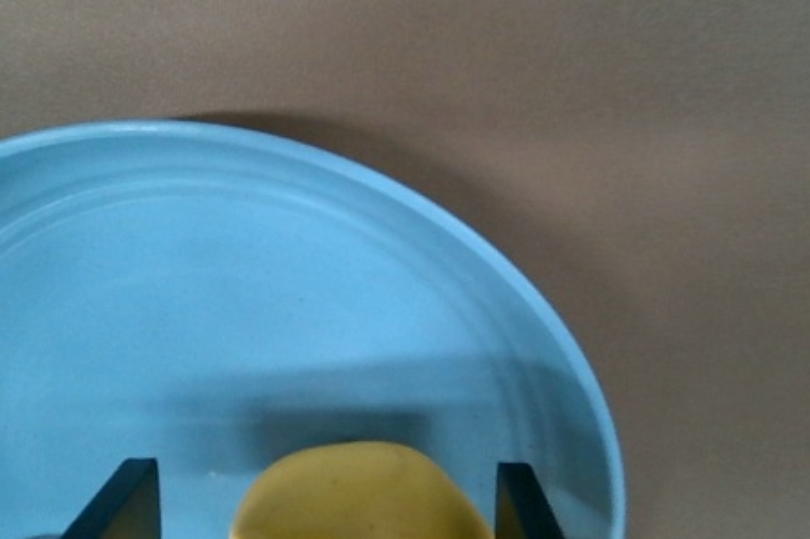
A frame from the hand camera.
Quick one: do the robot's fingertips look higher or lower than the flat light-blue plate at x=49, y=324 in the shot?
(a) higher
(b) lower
b
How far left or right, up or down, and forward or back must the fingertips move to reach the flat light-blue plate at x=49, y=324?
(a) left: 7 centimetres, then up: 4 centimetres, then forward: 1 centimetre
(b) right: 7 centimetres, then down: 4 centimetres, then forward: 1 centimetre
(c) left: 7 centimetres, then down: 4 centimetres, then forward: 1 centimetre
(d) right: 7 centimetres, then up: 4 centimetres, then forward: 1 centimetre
a
